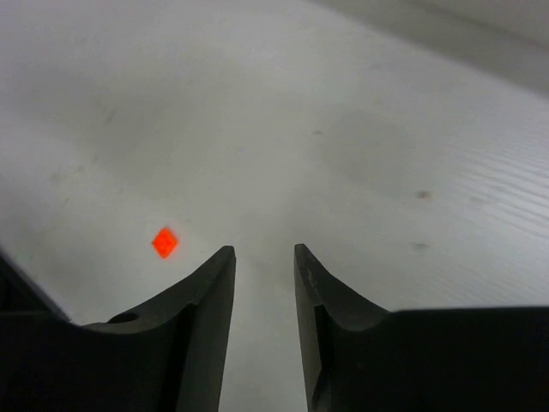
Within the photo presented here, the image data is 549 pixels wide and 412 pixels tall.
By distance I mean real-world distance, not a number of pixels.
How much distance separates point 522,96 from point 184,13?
234 mm

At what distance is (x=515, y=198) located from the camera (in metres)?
0.16

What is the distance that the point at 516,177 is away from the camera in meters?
0.16

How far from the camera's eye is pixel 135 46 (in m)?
0.28

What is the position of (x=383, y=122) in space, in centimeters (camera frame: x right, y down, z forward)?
(6.0, -4.8, 18.9)

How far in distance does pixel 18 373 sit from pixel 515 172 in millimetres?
193

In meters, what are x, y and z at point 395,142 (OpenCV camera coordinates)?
(0.066, -0.036, 0.185)

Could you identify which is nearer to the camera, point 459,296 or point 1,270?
point 459,296

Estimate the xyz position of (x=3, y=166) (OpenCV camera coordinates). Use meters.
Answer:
(-0.278, -0.042, 0.342)

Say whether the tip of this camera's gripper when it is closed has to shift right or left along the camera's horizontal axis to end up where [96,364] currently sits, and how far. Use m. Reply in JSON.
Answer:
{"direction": "left", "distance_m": 0.019}

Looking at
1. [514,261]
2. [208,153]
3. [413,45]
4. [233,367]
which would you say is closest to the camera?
[514,261]

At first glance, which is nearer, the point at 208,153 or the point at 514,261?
the point at 514,261

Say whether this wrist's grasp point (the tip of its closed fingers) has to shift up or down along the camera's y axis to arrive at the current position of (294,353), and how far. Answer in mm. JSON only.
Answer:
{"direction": "down", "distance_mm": 65}

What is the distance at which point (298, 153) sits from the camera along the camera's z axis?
0.21m

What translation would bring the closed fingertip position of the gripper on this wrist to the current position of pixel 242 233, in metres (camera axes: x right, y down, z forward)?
(-0.017, -0.003, 0.070)

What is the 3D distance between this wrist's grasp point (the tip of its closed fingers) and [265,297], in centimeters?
6.9

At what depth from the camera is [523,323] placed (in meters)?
0.03

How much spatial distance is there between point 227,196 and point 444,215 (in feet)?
0.43

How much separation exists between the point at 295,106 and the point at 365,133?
4.9 cm

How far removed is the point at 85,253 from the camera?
279 mm

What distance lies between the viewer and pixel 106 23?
29.6 centimetres

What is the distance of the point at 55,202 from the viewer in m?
0.30

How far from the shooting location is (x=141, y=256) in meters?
0.25

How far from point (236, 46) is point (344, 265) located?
6.52 inches

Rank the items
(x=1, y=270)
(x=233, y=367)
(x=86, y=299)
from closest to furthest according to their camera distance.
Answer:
(x=233, y=367)
(x=86, y=299)
(x=1, y=270)

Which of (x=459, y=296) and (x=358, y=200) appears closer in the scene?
(x=459, y=296)

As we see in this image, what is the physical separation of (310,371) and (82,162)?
10.93 inches
